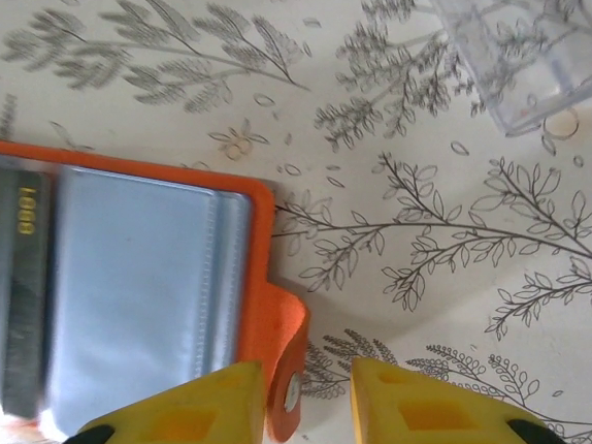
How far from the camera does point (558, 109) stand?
11.1cm

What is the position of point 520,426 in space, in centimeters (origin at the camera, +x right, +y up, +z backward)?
(3.5, -3.2, -6.1)

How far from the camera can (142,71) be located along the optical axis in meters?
0.14

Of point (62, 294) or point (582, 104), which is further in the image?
point (62, 294)

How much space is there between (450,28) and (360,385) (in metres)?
0.10

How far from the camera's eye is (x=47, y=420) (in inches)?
5.49

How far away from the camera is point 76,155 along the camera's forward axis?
13.8cm

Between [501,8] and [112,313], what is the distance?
149 mm

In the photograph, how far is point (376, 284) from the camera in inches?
4.90

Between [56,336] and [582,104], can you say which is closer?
[582,104]

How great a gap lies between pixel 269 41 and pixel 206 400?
104 millimetres

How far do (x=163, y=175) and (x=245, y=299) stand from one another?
48 millimetres

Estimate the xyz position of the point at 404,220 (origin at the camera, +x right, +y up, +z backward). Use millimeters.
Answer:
(33, 0, -122)

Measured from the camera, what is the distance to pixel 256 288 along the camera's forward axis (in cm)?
12.7

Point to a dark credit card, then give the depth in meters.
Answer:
(17, 289), 0.136 meters

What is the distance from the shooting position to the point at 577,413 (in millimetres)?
115

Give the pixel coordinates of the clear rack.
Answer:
(527, 51)

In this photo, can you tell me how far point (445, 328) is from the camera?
0.398 ft
